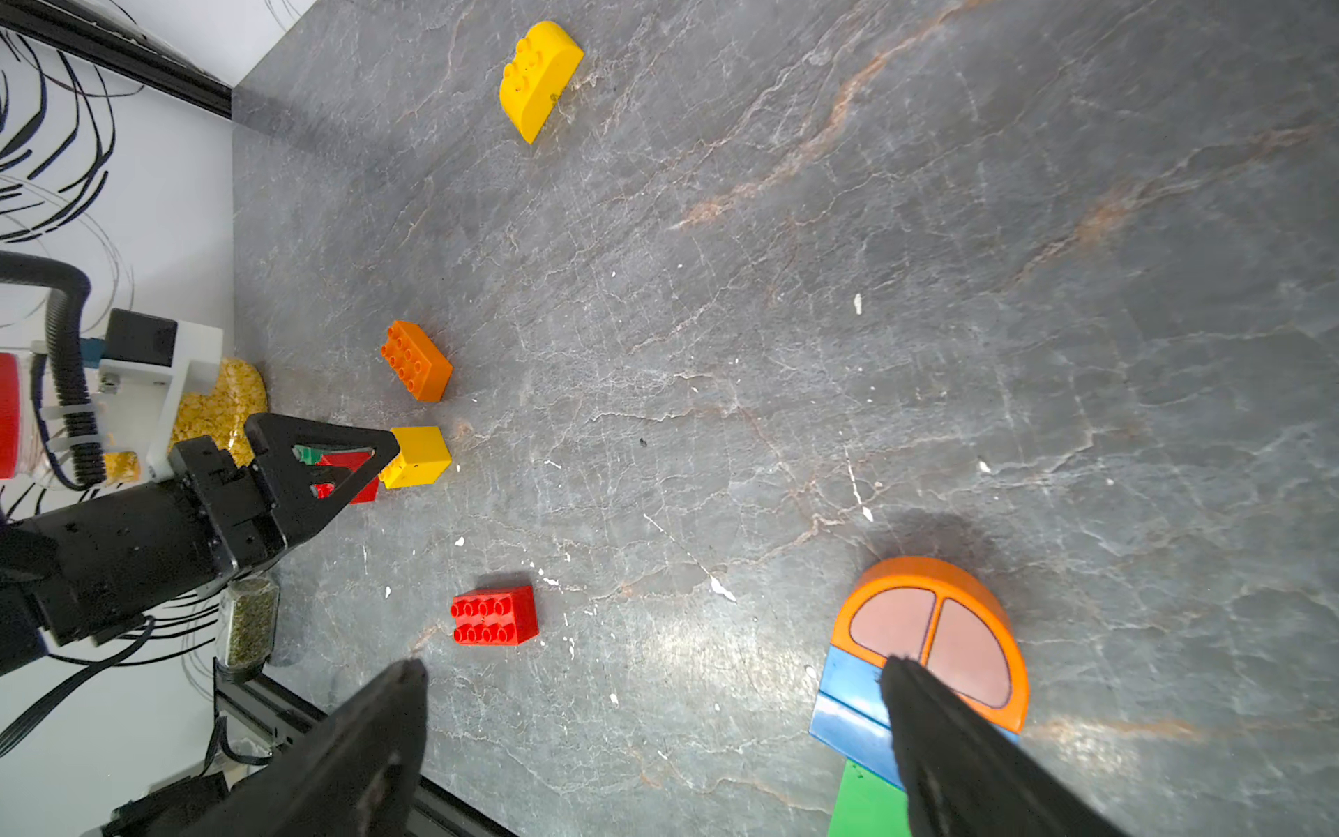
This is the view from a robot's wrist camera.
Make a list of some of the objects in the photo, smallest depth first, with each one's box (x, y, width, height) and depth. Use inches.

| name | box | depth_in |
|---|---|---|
| orange arched window block | [831, 557, 199, 175] | 6.8 |
| blue toy block | [810, 692, 95, 98] | 7.2 |
| blue toy block | [819, 646, 72, 81] | 7.4 |
| yellow toy brick | [500, 21, 84, 122] | 11.5 |
| red toy brick | [450, 585, 88, 61] | 12.5 |
| orange toy brick | [380, 320, 73, 82] | 14.1 |

